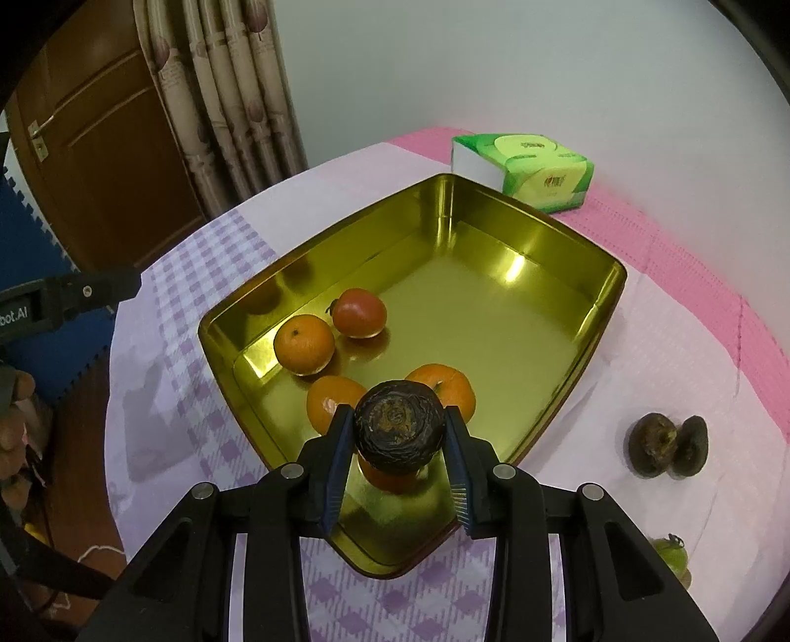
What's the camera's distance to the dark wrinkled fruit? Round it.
about 11 cm

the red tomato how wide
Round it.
about 4 cm

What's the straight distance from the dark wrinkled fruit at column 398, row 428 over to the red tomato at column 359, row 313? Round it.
about 9 cm

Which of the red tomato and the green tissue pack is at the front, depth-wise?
the red tomato

